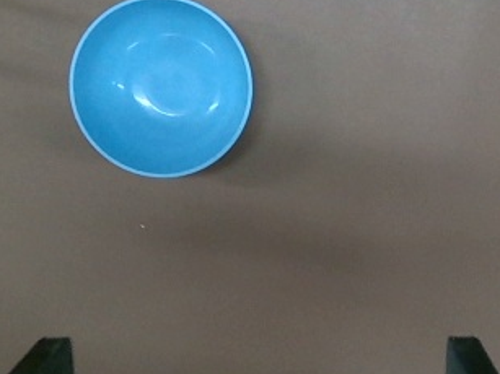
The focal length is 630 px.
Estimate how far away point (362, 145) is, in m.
0.520
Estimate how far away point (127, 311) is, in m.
0.538
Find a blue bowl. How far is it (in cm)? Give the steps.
Position in the image: (160, 85)
Opposite edges: (95, 20), (227, 152)
Span in the image = sqrt((227 - 95)**2 + (152 - 20)**2) = 187 px
Physical span ~ 13.7 cm
Depth = focal length * physical span / span in the image = 630 * 13.7 / 187 = 46.2 cm
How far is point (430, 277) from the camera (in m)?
0.532
